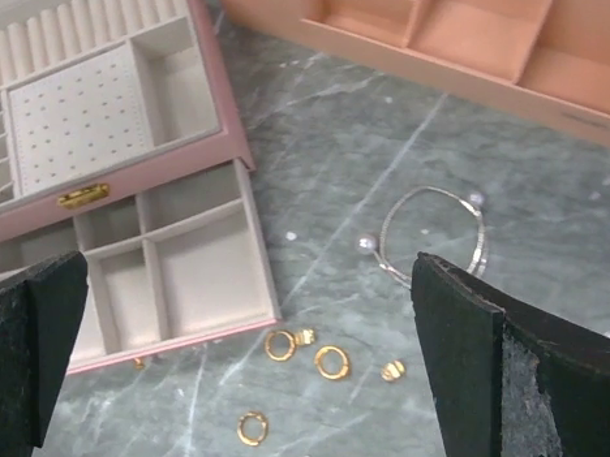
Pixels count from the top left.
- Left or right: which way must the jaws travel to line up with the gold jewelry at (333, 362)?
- Right
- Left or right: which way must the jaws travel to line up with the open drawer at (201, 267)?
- Left
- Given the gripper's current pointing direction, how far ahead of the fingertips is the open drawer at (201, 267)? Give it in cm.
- 15.6cm
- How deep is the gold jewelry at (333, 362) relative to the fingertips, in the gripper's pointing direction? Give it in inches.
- 3.4in
